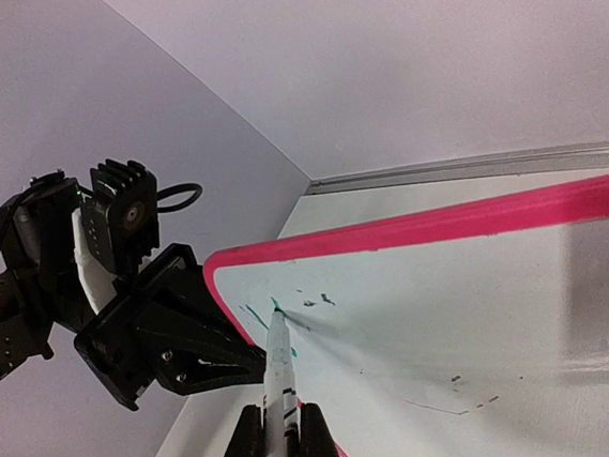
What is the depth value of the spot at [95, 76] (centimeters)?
56.4
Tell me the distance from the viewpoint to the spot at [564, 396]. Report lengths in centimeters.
7.8
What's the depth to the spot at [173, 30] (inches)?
23.0
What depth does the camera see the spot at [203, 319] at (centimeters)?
19.2
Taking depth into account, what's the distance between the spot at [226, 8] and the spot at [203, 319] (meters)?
0.499
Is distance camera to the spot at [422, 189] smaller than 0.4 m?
no
